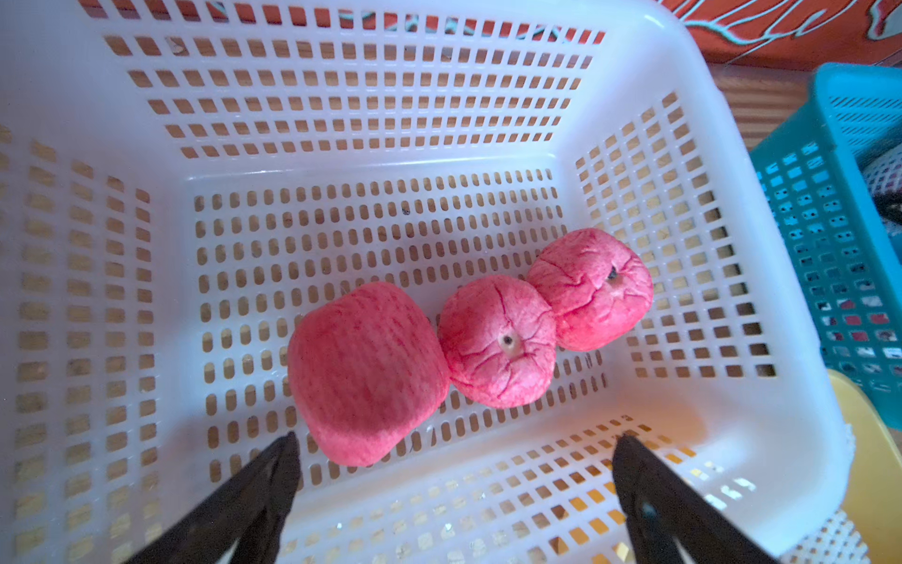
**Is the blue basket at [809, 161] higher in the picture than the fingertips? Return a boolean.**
true

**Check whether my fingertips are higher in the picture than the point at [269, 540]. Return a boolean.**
true

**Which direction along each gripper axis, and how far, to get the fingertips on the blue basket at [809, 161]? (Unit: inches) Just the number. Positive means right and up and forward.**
[11, 2, 7]

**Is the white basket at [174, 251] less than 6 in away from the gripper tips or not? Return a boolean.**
false

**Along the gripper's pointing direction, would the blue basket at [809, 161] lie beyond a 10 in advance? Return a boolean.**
false

